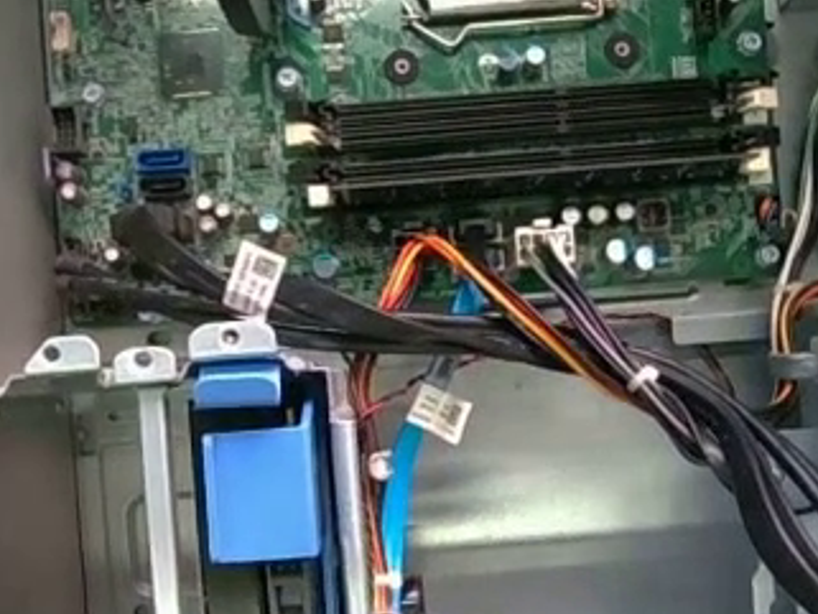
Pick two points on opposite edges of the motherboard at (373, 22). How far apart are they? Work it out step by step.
True size ≈ 24.4 cm
Endpoints: (47, 22), (768, 22)
Size in pixels = 768 − 47 = 721 px
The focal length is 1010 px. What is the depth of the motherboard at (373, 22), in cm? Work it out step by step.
Depth = focal length × true size / size in pixels = 1010 × 24.4 / 721 = 34.2 cm
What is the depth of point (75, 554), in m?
0.343
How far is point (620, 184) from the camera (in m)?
0.335
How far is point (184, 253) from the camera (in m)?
0.278
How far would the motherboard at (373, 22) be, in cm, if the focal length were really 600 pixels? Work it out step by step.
Depth = focal length × true size / size in pixels = 600 × 24.4 / 721 = 20.3 cm
